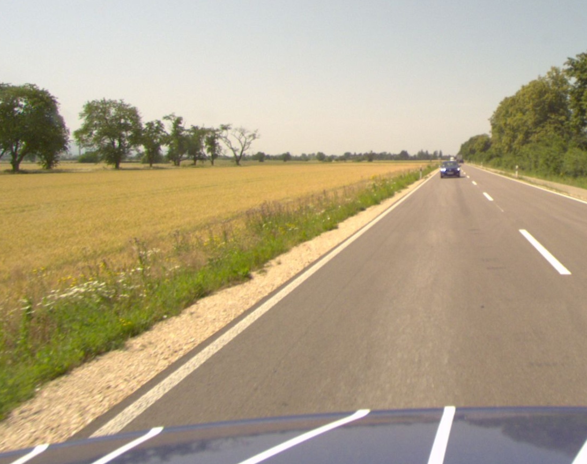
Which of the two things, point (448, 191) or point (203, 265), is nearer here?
point (203, 265)

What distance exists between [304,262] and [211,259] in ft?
6.16

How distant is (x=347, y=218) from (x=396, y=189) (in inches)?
502

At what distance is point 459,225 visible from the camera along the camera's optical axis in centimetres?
1168

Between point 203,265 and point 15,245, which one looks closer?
point 203,265

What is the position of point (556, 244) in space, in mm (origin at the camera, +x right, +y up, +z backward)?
(4966, -335, -8435)

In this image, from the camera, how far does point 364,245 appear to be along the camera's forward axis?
32.8 ft

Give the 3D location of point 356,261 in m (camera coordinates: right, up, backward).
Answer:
(1.14, -0.51, -8.48)

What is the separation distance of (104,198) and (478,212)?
23.9 m

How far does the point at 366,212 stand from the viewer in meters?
17.3

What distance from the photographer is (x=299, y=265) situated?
353 inches

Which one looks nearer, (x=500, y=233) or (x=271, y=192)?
(x=500, y=233)

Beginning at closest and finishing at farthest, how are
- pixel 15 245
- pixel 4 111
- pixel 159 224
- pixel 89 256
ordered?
1. pixel 89 256
2. pixel 15 245
3. pixel 159 224
4. pixel 4 111

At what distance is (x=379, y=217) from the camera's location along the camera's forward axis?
14.9 meters

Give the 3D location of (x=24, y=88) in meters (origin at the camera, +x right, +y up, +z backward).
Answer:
(-39.31, 23.27, -91.07)

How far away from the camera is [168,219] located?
67.9 feet

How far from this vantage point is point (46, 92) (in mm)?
92980

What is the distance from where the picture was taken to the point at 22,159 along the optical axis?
9477cm

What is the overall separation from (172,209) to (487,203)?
47.4ft

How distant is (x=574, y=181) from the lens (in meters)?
29.5

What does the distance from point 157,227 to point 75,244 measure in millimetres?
2522

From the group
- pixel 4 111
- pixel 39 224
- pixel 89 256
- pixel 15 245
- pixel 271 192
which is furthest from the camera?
pixel 4 111

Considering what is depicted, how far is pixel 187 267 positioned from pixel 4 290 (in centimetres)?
466
